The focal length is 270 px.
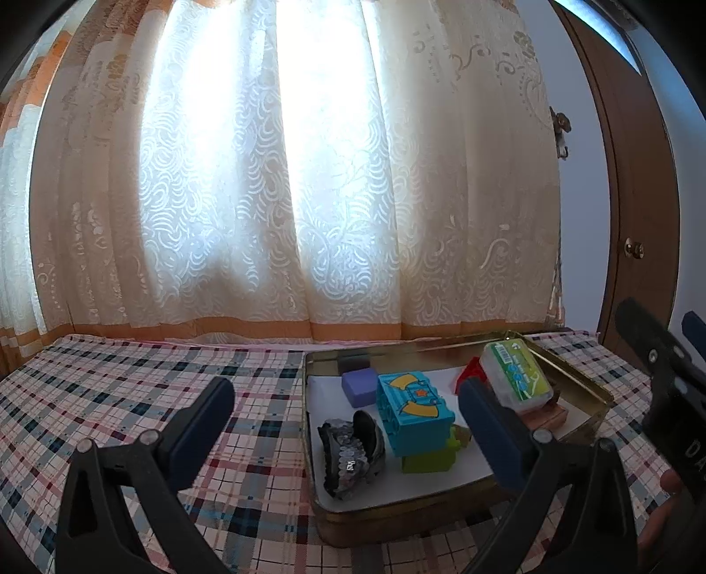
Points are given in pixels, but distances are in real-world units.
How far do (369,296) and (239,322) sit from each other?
21.9 cm

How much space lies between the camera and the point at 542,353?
267 mm

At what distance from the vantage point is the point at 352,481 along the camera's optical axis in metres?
0.148

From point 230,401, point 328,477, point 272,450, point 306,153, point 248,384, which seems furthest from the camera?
point 306,153

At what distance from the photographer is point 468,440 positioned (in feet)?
0.634

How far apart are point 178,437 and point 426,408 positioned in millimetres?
150

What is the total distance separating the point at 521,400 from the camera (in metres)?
0.185

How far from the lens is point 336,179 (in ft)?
1.113

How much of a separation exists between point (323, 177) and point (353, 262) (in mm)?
128

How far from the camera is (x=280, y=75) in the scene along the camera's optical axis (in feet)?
0.938

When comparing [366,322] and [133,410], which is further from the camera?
[366,322]

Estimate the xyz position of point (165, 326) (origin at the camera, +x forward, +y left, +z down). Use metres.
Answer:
(0.400, 0.318, 0.043)

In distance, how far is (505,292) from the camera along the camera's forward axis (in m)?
0.406

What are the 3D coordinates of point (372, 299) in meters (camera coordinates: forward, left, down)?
(0.402, -0.040, -0.004)

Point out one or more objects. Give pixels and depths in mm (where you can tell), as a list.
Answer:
- gold metal tray (591, 384)
- blue toy block (415, 411): 164 mm
- purple block (360, 387): 265 mm
- plaid cloth (110, 389)
- patterned curtain (287, 177): 340 mm
- green brick (428, 462): 170 mm

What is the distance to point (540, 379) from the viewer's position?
0.199 metres

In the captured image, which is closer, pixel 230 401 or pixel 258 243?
pixel 230 401

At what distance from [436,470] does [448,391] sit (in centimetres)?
11.9
